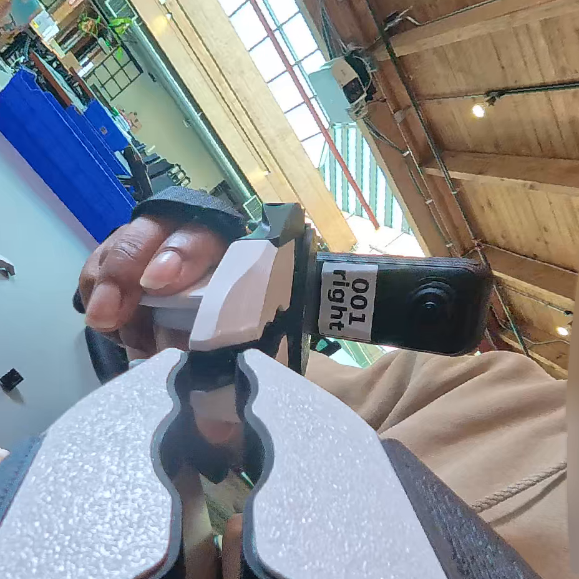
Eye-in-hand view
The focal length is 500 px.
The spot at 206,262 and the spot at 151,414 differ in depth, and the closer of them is the spot at 151,414.
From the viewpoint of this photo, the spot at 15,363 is 26.2 cm away.
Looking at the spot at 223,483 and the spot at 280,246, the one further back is the spot at 223,483.
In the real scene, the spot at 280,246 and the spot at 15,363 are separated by 17.8 cm, point to point.
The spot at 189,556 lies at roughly 28.4 cm from the camera.
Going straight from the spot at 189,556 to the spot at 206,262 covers 20.7 cm.
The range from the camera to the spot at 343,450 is 9.1 cm.
